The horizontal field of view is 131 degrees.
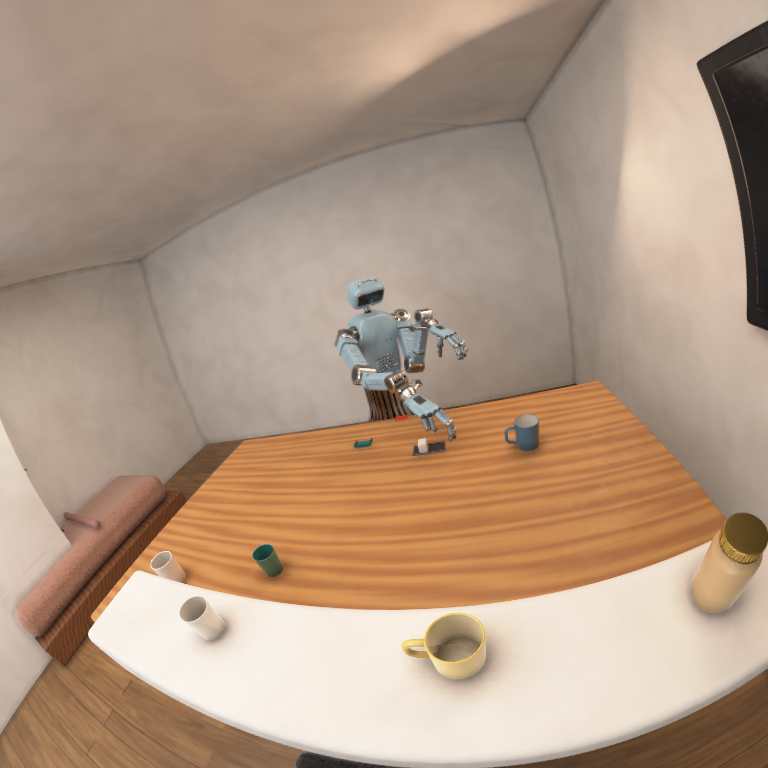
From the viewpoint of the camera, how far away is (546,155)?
218.7 cm

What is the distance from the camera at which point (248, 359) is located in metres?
3.603

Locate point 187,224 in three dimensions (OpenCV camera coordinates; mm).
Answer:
(-2180, -1769, 2985)

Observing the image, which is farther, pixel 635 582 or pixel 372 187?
pixel 372 187

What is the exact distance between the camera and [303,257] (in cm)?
308.6

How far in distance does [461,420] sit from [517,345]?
6.762ft

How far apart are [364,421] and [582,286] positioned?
2.577 metres

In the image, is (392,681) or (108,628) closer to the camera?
(392,681)

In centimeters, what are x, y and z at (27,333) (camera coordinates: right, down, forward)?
(-332.5, -47.1, 182.1)

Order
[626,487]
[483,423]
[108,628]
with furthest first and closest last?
[483,423], [626,487], [108,628]

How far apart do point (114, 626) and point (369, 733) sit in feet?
2.022

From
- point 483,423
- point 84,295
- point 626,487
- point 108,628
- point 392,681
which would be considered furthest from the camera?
point 84,295

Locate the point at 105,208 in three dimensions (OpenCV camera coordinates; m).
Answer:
(-2.097, -1.322, 1.656)

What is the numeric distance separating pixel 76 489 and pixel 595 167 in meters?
4.977

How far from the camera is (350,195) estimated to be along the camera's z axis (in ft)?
9.172

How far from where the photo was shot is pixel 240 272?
127.36 inches

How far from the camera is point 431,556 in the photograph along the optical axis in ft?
2.422

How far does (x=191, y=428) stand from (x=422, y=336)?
374.4 centimetres

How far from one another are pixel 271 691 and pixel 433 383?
10.308 ft

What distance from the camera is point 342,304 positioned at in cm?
320.8

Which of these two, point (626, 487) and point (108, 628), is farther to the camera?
point (626, 487)

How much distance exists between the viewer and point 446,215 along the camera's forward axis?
274.2cm

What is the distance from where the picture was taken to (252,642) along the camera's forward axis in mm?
421
